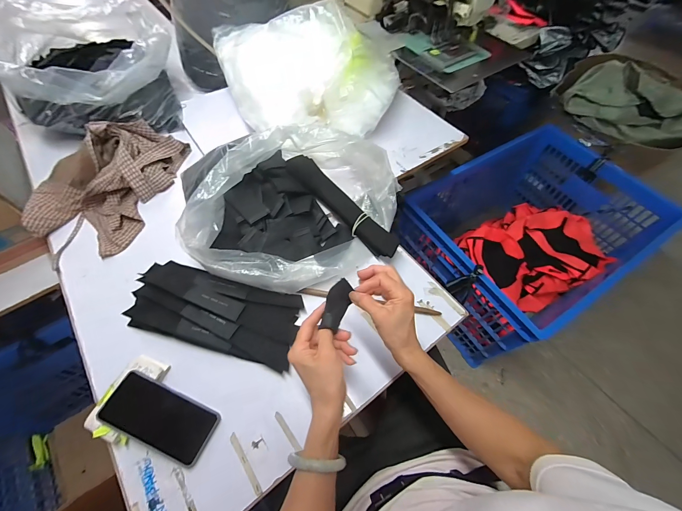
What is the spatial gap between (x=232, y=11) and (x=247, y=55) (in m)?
0.21

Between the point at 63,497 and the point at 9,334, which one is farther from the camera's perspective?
the point at 63,497

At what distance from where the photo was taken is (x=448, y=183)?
125.0 centimetres

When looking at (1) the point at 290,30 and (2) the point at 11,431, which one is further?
(2) the point at 11,431

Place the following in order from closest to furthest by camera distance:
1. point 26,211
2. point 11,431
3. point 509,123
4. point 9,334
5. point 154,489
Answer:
point 154,489
point 26,211
point 9,334
point 11,431
point 509,123

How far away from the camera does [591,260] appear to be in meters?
1.25

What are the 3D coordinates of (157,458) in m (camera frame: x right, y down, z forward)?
(-0.277, 0.307, 0.439)

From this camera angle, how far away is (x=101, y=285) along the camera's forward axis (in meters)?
0.59

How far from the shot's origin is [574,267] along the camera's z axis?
3.819ft

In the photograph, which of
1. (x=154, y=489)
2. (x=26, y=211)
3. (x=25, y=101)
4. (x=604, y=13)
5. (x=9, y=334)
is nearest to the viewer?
(x=154, y=489)

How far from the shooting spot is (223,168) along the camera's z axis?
521 millimetres

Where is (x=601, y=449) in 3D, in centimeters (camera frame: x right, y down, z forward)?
(93.4, 69.5, 104.5)

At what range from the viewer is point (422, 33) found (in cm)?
94.4

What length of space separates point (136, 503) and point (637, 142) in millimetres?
1831

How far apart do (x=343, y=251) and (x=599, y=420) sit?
1.24m

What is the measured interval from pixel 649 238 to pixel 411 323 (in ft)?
4.42

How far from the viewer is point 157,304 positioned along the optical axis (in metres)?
0.53

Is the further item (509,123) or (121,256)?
(509,123)

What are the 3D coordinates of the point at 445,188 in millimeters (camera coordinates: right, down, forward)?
(457, -291, 1274)

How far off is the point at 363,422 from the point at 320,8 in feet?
2.94

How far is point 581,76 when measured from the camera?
1.23 m

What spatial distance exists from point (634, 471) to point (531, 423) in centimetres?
31.0

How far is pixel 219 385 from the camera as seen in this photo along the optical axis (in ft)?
1.62
